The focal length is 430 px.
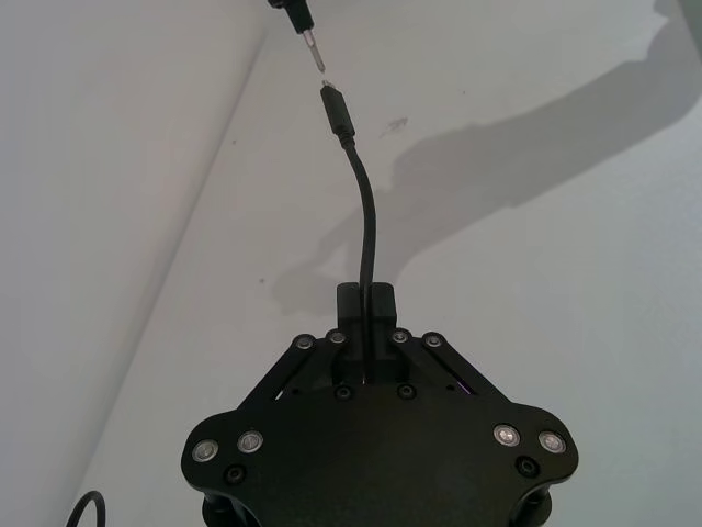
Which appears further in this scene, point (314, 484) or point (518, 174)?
point (518, 174)

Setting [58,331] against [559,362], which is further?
[58,331]

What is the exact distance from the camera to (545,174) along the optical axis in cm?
31.4

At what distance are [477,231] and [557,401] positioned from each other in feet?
0.43

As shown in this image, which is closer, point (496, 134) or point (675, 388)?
point (675, 388)

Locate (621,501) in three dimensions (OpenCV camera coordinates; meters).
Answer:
(0.117, 0.101, 0.183)

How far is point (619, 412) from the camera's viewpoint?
0.671 feet

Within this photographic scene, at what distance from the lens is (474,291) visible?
0.930 feet

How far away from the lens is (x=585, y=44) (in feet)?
1.18

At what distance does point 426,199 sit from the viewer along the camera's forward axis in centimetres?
35.5

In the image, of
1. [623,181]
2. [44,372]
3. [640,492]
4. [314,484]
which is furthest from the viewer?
[44,372]

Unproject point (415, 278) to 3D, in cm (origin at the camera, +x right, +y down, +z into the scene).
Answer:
(4.7, 0.9, 31.4)

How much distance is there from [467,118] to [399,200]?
0.10 meters

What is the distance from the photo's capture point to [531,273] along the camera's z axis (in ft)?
0.89

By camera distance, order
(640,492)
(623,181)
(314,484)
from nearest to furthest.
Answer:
(314,484), (640,492), (623,181)

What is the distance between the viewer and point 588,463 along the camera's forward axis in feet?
0.65

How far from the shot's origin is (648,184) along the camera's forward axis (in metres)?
0.27

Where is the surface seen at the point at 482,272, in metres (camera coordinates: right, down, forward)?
(0.089, 0.005, 0.289)

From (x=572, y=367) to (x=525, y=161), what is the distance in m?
0.17

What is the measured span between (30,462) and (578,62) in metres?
0.59

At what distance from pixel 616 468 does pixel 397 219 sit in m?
0.23

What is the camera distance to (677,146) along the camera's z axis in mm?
276
